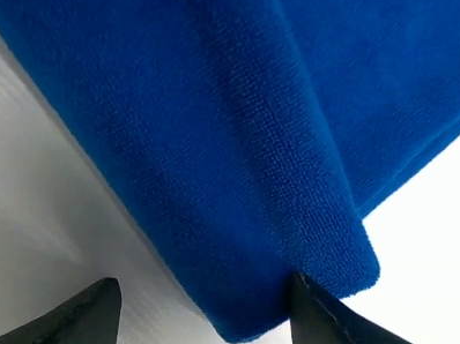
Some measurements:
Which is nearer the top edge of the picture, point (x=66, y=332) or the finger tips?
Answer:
The finger tips are closer to the top edge than point (x=66, y=332).
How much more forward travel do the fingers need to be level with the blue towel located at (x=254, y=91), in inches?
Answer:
Estimated 1.5 in.
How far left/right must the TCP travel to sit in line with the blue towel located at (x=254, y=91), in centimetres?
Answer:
1.6 cm to the right, more or less.
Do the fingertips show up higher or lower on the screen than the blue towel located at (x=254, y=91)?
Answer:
The fingertips are lower in the frame.
